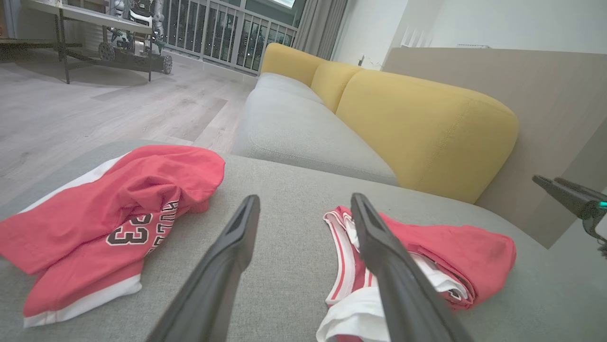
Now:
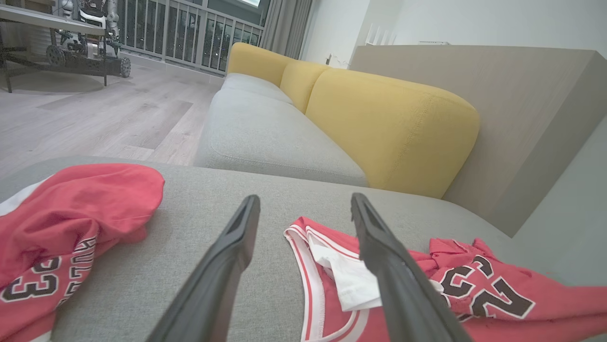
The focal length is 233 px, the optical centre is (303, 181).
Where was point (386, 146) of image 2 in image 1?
[419, 147]
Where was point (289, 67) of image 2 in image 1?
[320, 67]
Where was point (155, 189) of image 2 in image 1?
[218, 168]
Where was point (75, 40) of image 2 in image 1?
[123, 37]
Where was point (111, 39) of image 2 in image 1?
[156, 38]
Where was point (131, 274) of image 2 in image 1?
[199, 237]
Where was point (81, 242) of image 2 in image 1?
[168, 203]
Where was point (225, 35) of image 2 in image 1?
[259, 36]
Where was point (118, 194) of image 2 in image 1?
[190, 170]
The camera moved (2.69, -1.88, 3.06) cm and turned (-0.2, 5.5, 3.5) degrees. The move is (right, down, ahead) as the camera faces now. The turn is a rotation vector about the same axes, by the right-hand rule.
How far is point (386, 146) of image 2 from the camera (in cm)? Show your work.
In image 1: (419, 147)
Lens distortion: small
Corrected for the turn = (419, 147) rotated by (0.2, -5.5, -3.5) degrees = (390, 142)
Parallax in x = 390 - 386 = 4 px, too small to triangulate
Depth ≈ 81.2 cm
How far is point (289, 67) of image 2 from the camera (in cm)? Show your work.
In image 1: (320, 67)
Lens distortion: small
Corrected for the turn = (320, 67) rotated by (0.2, -5.5, -3.5) degrees = (291, 66)
Parallax in x = 291 - 289 = 2 px, too small to triangulate
Depth ≈ 250.8 cm
